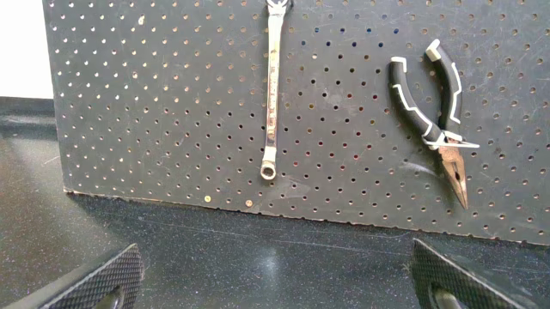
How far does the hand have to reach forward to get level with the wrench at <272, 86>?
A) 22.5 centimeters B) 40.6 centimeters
A
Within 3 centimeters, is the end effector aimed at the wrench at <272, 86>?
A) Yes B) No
A
